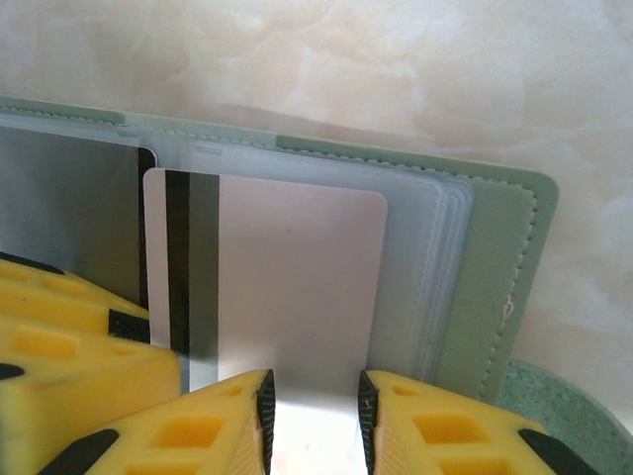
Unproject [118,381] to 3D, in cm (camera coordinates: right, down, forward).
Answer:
(-3.5, 2.5, 6.9)

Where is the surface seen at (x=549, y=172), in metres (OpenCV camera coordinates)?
(0.046, -0.014, 0.076)

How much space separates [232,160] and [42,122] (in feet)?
0.199

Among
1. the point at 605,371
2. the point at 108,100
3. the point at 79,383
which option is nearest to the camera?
the point at 79,383

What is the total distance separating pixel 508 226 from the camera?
0.076 meters

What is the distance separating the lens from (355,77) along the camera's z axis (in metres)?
0.083

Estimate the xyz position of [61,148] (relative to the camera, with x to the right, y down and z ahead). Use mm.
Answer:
(-68, -25, 103)

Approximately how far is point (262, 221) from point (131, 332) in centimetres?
4.6

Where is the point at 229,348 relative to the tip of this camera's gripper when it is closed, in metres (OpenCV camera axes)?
(-0.022, -0.009, 0.002)

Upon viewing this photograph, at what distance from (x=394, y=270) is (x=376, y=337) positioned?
0.053 ft

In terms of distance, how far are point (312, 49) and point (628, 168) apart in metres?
0.067

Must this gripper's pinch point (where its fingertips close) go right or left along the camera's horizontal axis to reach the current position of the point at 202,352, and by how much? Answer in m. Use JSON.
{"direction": "left", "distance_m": 0.029}

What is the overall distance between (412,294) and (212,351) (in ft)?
0.168

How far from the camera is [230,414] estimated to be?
0.069m

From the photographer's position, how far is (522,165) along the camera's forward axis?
3.03 inches

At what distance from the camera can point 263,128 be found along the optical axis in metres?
0.091

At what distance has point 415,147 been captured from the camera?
82 millimetres

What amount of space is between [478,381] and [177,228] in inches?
2.96

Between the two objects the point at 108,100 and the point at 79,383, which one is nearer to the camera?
the point at 79,383

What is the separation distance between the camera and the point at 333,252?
0.084 metres

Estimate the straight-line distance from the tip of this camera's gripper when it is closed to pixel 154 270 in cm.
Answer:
4.9

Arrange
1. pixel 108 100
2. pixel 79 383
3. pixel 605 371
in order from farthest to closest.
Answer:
pixel 108 100 > pixel 605 371 > pixel 79 383

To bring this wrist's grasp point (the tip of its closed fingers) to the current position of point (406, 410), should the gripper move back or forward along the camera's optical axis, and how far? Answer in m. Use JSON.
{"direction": "back", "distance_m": 0.024}

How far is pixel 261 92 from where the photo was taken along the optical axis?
9.0 centimetres

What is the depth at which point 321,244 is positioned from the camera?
0.084 m

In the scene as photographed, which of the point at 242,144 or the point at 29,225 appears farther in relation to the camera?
the point at 29,225
